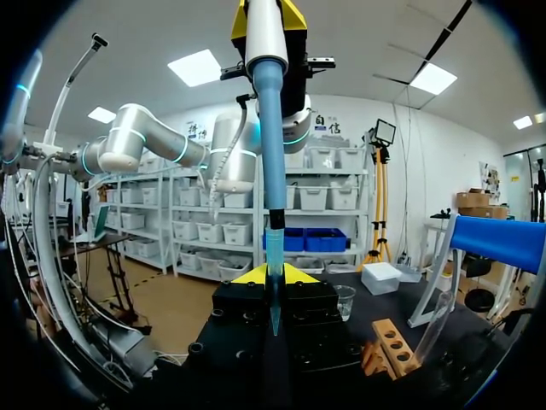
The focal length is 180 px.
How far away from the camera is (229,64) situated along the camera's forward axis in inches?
64.63

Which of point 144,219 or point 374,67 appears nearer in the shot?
point 374,67

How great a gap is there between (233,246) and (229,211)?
15.29 inches

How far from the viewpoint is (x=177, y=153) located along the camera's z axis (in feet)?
1.700

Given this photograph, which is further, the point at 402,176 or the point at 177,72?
the point at 402,176

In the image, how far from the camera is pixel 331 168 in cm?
176.2

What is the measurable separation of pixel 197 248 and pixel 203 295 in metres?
0.804

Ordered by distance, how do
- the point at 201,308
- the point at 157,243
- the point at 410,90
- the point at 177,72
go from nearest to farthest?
the point at 201,308
the point at 177,72
the point at 410,90
the point at 157,243

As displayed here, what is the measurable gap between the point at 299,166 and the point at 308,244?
79.5 centimetres

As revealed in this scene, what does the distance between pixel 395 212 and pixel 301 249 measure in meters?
1.523

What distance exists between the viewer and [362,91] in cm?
206.7

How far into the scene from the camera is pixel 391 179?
217.0cm

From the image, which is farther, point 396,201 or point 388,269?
point 396,201

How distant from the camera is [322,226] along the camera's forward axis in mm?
2294

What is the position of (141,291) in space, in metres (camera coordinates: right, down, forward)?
(-1.537, 1.040, 1.407)

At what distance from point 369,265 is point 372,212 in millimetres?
1291

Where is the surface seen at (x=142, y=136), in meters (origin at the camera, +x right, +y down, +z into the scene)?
(-0.367, -0.174, 0.371)

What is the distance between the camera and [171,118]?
263.7cm

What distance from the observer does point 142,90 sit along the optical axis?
1.735 meters

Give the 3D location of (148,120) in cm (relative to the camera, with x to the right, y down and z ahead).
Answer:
(-36.0, -22.2, 37.6)

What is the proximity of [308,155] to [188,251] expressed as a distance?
6.635ft

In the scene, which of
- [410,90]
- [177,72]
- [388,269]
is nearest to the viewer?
[388,269]

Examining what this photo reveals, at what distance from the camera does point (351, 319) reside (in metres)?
0.350
